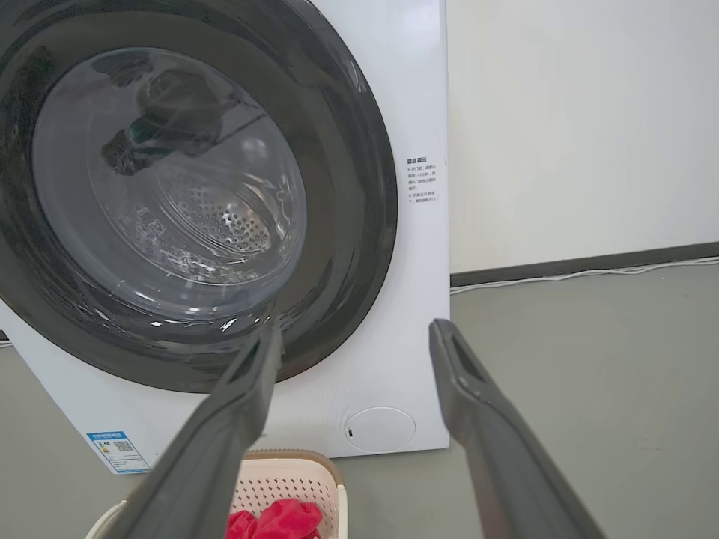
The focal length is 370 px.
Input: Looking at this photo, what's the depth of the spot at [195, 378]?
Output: about 472 millimeters
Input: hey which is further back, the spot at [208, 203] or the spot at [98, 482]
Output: the spot at [98, 482]
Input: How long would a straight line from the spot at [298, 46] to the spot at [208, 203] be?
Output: about 210 millimeters
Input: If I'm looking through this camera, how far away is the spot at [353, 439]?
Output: about 579 millimeters
